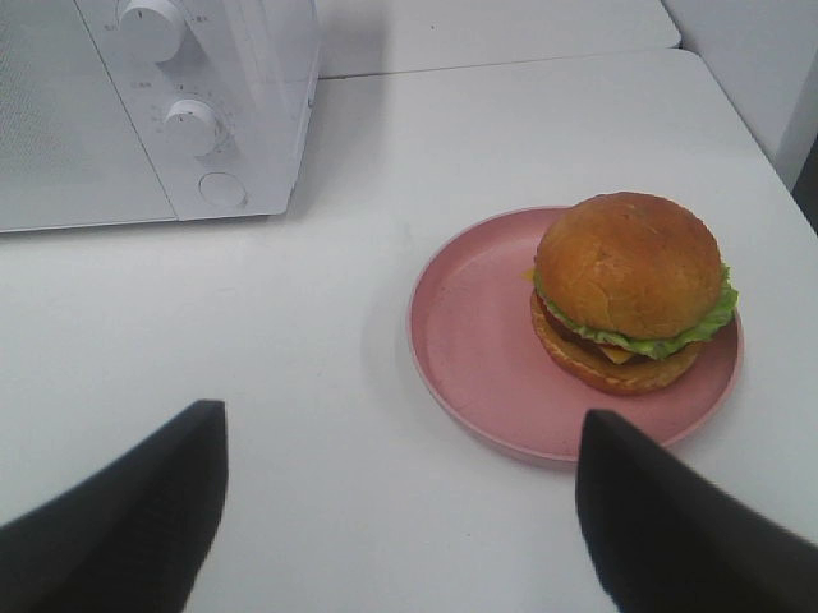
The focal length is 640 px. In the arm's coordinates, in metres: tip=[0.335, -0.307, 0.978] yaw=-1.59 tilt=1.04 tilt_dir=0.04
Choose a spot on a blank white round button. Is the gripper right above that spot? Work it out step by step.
Blank white round button: at (223, 190)
Going straight down, the gripper lands: below the image
Offset right in the image ≈ -0.164 m
Offset up in the image ≈ 0.331 m
Image right, in the arm's axes = (cos(yaw), sin(yaw)) = (cos(-1.59), sin(-1.59)) = (-0.019, -1.000)
Image up, in the arm's axes = (-sin(yaw), cos(yaw)) = (1.000, -0.019)
Move = offset right · image right + offset up · image up = -0.164 · (-0.019, -1.000) + 0.331 · (1.000, -0.019) = (0.334, 0.158) m
New position = tip + move = (0.335, -0.307) + (0.334, 0.158) = (0.669, -0.149) m
Length of the move = √(0.334² + 0.158²) = 0.369 m
Lined up (within 0.02 m)? 0.369 ≥ 0.02, so no
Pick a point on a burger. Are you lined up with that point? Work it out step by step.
Burger: at (632, 294)
Going straight down, the gripper lands: below the image
Offset right in the image ≈ 0.108 m
Offset up in the image ≈ 0.157 m
Image right, in the arm's axes = (cos(yaw), sin(yaw)) = (cos(-1.59), sin(-1.59)) = (-0.019, -1.000)
Image up, in the arm's axes = (-sin(yaw), cos(yaw)) = (1.000, -0.019)
Move = offset right · image right + offset up · image up = 0.108 · (-0.019, -1.000) + 0.157 · (1.000, -0.019) = (0.155, -0.111) m
New position = tip + move = (0.335, -0.307) + (0.155, -0.111) = (0.490, -0.418) m
Length of the move = √(0.155² + (-0.111)²) = 0.191 m
Lined up (within 0.02 m)? 0.191 ≥ 0.02, so no
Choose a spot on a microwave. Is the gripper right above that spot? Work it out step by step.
Microwave: at (148, 109)
Going straight down, the gripper lands: below the image
Offset right in the image ≈ -0.197 m
Offset up in the image ≈ 0.337 m
Image right, in the arm's axes = (cos(yaw), sin(yaw)) = (cos(-1.59), sin(-1.59)) = (-0.019, -1.000)
Image up, in the arm's axes = (-sin(yaw), cos(yaw)) = (1.000, -0.019)
Move = offset right · image right + offset up · image up = -0.197 · (-0.019, -1.000) + 0.337 · (1.000, -0.019) = (0.341, 0.191) m
New position = tip + move = (0.335, -0.307) + (0.341, 0.191) = (0.676, -0.116) m
Length of the move = √(0.341² + 0.191²) = 0.391 m
Lined up (within 0.02 m)? 0.391 ≥ 0.02, so no
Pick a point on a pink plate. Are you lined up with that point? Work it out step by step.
Pink plate: at (481, 360)
Going straight down, the gripper lands: below the image
Offset right in the image ≈ 0.030 m
Offset up in the image ≈ 0.175 m
Image right, in the arm's axes = (cos(yaw), sin(yaw)) = (cos(-1.59), sin(-1.59)) = (-0.019, -1.000)
Image up, in the arm's axes = (-sin(yaw), cos(yaw)) = (1.000, -0.019)
Move = offset right · image right + offset up · image up = 0.030 · (-0.019, -1.000) + 0.175 · (1.000, -0.019) = (0.174, -0.033) m
New position = tip + move = (0.335, -0.307) + (0.174, -0.033) = (0.509, -0.340) m
Length of the move = √(0.174² + (-0.033)²) = 0.177 m
Lined up (within 0.02 m)? 0.177 ≥ 0.02, so no
